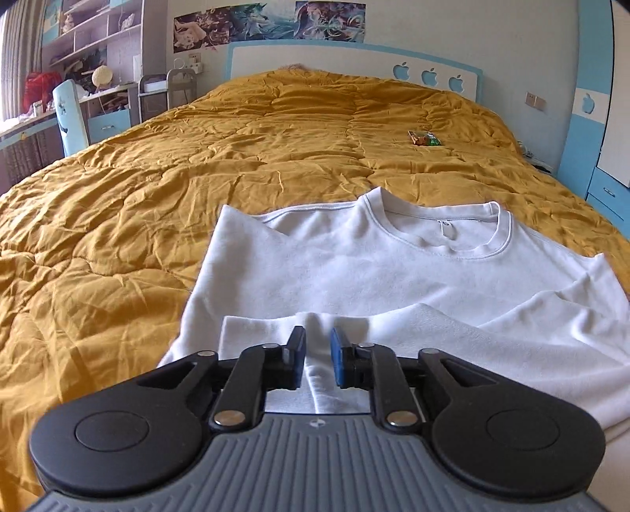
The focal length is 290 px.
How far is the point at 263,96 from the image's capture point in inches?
45.22

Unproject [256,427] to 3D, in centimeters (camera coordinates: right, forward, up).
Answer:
(-1.3, 5.7, -3.6)

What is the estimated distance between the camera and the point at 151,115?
52.25 inches

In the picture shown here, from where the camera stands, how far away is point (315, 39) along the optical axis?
1.357 metres

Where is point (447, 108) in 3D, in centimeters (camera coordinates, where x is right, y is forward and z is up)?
(63.5, 119.7, 75.7)

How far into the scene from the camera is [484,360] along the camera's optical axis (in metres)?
0.156

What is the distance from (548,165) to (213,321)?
2270mm

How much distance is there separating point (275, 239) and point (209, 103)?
1.145m

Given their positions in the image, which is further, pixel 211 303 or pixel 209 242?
pixel 209 242

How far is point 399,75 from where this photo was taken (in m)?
1.383

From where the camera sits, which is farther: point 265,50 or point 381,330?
point 265,50

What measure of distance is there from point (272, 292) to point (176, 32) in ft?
6.915

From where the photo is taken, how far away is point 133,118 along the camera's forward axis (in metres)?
1.311

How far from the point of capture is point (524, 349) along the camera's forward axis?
0.159 meters

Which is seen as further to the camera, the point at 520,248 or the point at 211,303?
the point at 520,248

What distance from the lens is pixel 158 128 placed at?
0.802 meters

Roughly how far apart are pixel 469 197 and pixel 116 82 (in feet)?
6.794
